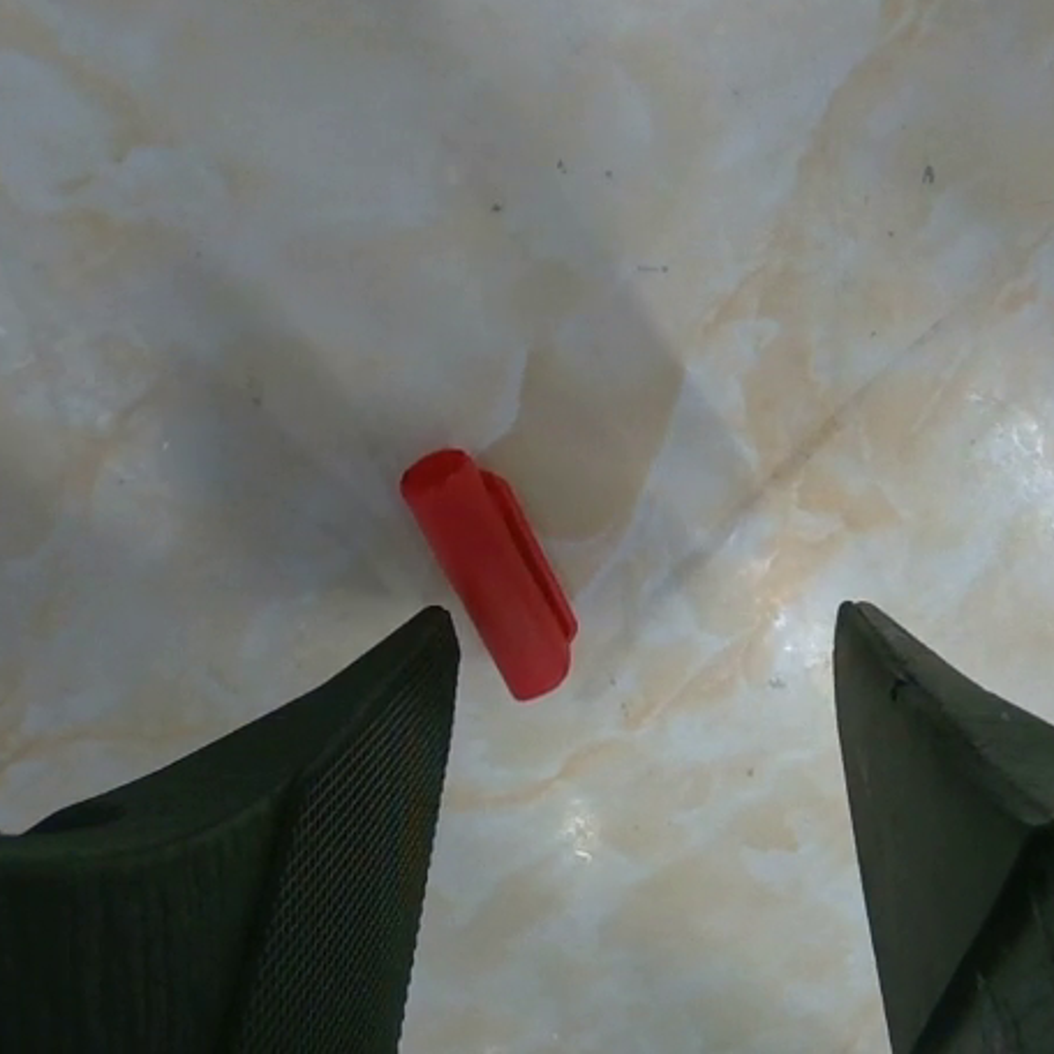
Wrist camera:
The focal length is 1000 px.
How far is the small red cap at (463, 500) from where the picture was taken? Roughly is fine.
Approximately 6 inches.
